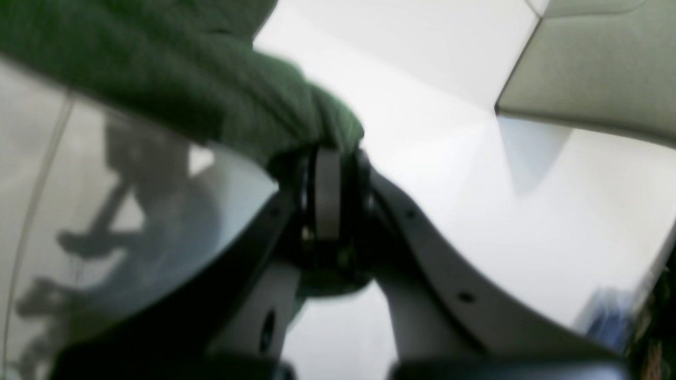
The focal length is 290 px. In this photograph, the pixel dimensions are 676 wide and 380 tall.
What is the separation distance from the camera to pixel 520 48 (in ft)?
1.00

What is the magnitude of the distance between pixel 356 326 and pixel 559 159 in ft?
1.24

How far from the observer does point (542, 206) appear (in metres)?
0.45

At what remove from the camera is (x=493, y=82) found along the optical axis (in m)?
0.30

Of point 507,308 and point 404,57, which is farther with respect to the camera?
point 404,57

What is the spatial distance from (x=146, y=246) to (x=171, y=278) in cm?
3.1

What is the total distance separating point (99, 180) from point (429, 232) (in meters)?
0.19

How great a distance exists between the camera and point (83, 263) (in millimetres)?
186

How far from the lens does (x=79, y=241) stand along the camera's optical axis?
0.18 m

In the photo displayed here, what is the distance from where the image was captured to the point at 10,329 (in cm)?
17.8

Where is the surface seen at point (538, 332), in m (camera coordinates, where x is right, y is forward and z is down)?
(0.034, 0.048, 0.024)

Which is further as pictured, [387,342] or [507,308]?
[387,342]

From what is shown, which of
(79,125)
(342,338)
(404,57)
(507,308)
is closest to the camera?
(507,308)

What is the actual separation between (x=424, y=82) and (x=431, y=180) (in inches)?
4.08

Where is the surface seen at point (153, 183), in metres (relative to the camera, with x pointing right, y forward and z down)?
(-0.118, 0.189, -0.004)

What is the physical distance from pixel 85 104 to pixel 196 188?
0.07 m

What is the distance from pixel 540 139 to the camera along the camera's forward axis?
1.263 ft

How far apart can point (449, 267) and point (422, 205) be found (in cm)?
26.8

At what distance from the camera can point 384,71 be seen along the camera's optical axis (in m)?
0.24

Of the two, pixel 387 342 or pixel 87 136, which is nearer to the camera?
pixel 87 136

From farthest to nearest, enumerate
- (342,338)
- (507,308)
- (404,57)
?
(342,338), (404,57), (507,308)

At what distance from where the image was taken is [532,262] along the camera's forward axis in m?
0.51

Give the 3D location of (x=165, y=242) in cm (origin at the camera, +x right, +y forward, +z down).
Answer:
(-12.0, 20.6, 3.7)
